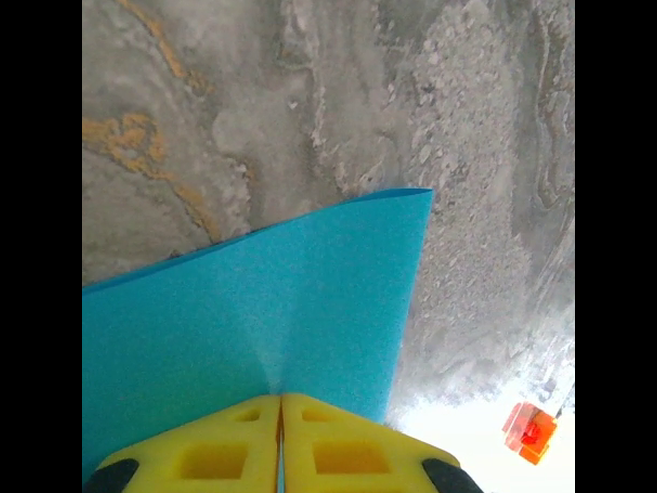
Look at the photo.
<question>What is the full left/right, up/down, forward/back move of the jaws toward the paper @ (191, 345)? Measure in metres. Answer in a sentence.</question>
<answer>The fingertips need to go 0.014 m to the left, 0.030 m up and 0.014 m back.</answer>
